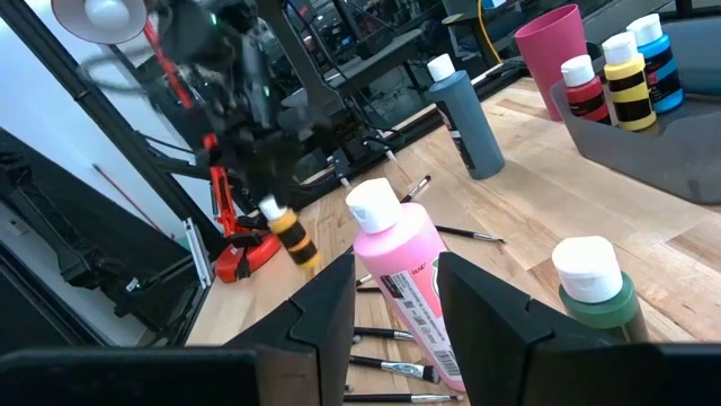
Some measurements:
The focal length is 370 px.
Question: Measure the gap from the fingertips to the blue bottle at x=651, y=40. [m] A rough figure will do. Format: JSON
Answer: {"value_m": 0.44}

Question: Fingertips: closer than 0.05 m to the green bottle at x=597, y=292? Format: JSON
Answer: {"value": false}

Question: How far are the fingers' ends from the yellow bottle at x=624, y=67 in m? A rough figure will do. Format: JSON
Answer: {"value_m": 0.40}

Question: fingertips to the small pink paint bottle at x=399, y=246 under 0.04 m? Format: JSON
Answer: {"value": false}

Question: Along the hand's own axes, what displacement gets it to the red bottle at x=584, y=88 in m? A rough figure will do. Format: JSON Count left and down and forward as positive.
Answer: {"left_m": -0.22, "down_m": -0.04, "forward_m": 0.30}

